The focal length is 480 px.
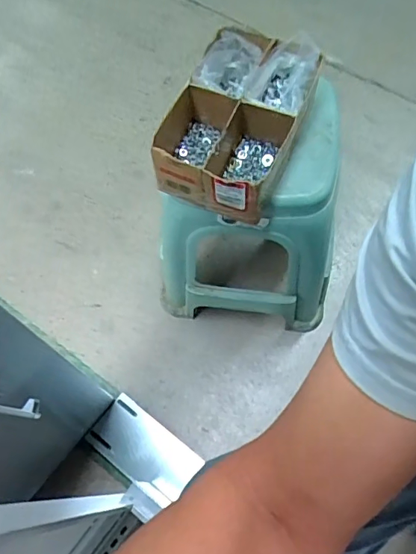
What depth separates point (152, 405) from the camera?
1110 millimetres

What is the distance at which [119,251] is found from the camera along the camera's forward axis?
128.2 centimetres

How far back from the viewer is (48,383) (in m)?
1.04

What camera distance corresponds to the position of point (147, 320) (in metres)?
1.19

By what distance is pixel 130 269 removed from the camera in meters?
1.25

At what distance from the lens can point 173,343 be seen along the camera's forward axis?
1.17 metres

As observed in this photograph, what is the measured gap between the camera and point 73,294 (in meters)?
1.24

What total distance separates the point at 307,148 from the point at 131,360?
0.64 metres

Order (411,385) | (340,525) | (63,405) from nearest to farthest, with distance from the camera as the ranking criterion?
(411,385)
(340,525)
(63,405)

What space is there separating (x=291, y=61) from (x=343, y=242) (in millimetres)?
580

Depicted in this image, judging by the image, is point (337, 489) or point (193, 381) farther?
point (193, 381)

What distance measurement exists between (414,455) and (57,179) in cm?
126.2

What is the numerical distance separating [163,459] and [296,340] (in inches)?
16.27

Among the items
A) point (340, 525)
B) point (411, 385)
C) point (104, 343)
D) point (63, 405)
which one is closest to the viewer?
point (411, 385)

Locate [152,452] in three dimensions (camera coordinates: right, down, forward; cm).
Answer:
(-12.4, 39.4, 108.2)

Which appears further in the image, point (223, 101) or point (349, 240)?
point (349, 240)

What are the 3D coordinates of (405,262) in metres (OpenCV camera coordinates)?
(0.098, -0.007, 0.242)

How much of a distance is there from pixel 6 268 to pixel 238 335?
0.62 m

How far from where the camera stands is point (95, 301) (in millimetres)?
1220

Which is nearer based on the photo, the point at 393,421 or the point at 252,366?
the point at 393,421

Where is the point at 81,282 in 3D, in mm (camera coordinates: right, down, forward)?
(-327, 15, 1245)

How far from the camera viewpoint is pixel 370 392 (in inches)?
10.42

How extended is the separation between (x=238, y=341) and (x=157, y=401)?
0.780 feet
